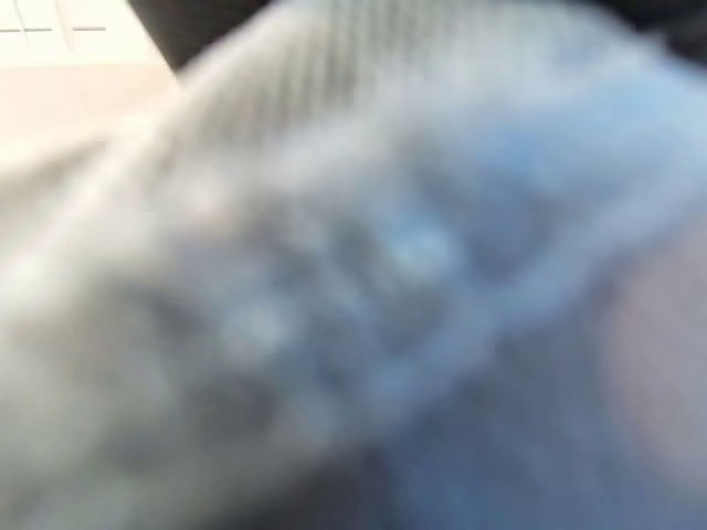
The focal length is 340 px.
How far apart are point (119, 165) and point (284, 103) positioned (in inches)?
1.54

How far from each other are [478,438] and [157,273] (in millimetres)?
117

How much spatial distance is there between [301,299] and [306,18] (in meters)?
0.067

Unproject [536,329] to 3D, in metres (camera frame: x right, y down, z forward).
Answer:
(0.046, 0.011, 0.090)

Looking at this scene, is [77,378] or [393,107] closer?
[393,107]

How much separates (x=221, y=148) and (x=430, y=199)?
0.047m

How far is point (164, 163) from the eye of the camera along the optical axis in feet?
0.250

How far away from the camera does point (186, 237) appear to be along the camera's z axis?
8.0 cm

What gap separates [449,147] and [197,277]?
0.260 feet

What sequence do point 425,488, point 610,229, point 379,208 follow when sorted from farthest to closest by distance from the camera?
point 425,488, point 610,229, point 379,208

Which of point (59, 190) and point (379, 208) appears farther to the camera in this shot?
point (59, 190)

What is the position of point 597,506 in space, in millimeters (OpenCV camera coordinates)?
(56, 52, 82)

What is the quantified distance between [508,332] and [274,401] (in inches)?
2.40

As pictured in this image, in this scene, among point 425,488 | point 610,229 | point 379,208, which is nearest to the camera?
point 379,208

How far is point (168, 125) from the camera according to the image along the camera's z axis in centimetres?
7.7

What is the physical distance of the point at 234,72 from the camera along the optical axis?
0.078m

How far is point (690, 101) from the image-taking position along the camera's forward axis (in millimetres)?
101

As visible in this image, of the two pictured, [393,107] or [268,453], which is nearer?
[393,107]

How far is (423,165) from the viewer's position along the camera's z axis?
0.072m

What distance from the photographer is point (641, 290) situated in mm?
90

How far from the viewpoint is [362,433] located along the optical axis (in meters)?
0.112

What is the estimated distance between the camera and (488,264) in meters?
0.094

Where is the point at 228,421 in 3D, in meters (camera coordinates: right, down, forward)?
(-0.026, 0.027, 0.068)
